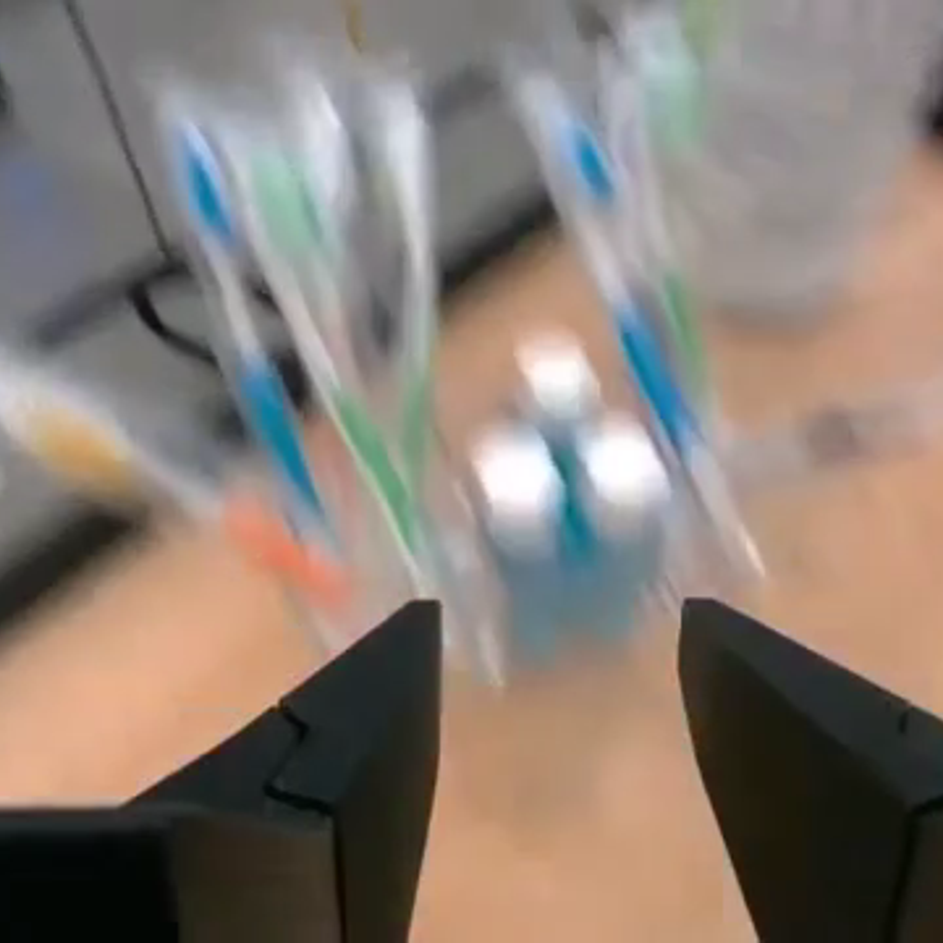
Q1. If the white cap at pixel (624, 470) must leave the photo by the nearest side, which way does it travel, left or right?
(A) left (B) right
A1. B

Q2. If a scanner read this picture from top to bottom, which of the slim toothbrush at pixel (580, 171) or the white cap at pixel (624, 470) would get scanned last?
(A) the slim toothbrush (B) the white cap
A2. B

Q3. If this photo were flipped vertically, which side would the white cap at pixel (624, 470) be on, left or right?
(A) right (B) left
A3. A

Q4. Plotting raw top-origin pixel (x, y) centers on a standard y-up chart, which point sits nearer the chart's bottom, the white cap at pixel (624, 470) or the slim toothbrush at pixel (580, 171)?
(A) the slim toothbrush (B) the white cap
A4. A

